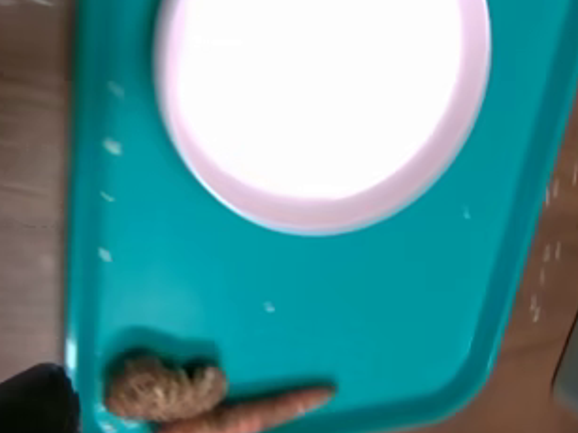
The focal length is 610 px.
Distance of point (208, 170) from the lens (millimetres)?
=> roughly 324 millimetres
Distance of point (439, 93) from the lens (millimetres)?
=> roughly 360 millimetres
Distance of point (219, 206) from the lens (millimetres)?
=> roughly 348 millimetres
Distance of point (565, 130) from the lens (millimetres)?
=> roughly 421 millimetres
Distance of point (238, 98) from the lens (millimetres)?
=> roughly 319 millimetres
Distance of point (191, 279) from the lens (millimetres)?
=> roughly 362 millimetres
